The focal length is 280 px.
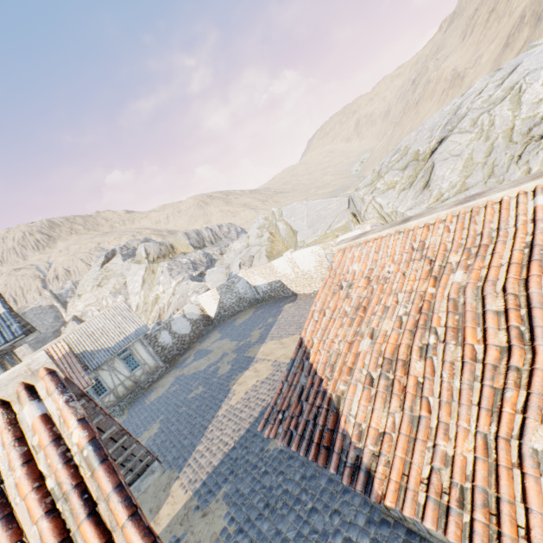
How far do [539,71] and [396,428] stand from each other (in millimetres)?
15693

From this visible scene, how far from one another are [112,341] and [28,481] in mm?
21155

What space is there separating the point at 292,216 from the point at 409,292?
22570 millimetres

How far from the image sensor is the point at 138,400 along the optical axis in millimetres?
19014

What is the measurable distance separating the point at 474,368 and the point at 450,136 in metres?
13.1

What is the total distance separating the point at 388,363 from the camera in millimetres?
3705

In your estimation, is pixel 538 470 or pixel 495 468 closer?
pixel 538 470

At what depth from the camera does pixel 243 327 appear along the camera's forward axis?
804 inches

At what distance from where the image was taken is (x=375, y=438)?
322 centimetres

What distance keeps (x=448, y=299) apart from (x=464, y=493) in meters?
2.08

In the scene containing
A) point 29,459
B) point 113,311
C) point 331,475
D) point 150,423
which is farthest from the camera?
point 113,311

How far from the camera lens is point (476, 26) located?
62213 mm

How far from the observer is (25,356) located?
4177cm

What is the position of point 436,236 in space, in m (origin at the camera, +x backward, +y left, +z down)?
(-4.55, -2.71, -0.58)

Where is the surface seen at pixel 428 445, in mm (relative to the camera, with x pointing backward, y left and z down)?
(-2790, -1580, 1746)

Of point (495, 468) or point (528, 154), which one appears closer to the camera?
point (495, 468)

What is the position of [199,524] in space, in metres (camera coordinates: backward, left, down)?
(-7.48, 1.94, 6.85)

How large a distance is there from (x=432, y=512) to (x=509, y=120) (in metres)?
13.9

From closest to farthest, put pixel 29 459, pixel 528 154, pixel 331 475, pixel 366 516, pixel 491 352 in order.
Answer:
pixel 29 459 → pixel 491 352 → pixel 366 516 → pixel 331 475 → pixel 528 154

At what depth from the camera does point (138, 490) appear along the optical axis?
5095 millimetres

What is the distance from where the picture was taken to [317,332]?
520cm

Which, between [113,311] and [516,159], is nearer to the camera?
[516,159]

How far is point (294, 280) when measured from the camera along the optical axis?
19791 millimetres
